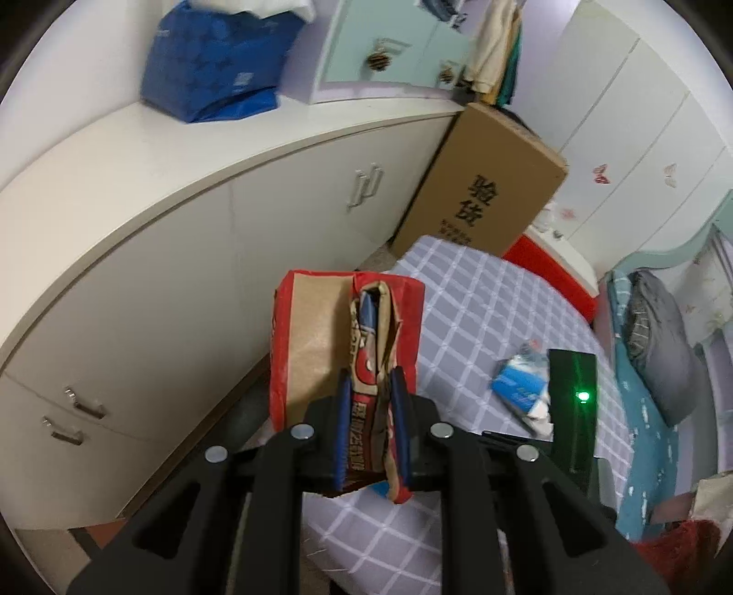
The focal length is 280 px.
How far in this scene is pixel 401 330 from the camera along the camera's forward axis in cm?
12.3

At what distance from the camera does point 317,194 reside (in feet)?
1.71

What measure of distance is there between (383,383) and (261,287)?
0.52m

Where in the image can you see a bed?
[651,366]

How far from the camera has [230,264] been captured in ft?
1.39

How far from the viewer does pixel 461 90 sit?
0.89 meters

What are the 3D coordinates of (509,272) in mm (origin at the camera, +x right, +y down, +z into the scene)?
(251, -62, 457)

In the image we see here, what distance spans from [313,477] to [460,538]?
0.134 feet

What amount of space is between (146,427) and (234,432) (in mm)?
392

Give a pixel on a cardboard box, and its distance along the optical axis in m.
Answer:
(481,183), 0.938 m

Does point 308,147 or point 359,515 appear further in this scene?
point 308,147

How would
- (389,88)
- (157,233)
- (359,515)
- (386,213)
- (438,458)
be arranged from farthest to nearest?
(386,213) > (389,88) > (157,233) > (359,515) > (438,458)

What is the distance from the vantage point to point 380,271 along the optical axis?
1345 mm

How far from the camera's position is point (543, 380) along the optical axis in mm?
297

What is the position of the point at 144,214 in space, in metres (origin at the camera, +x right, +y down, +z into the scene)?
(-0.248, -0.102, 0.225)

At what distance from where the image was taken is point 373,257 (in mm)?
1371

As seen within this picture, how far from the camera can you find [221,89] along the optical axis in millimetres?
307

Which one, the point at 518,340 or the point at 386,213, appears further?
the point at 386,213

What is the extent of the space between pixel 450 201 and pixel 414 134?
0.43 metres
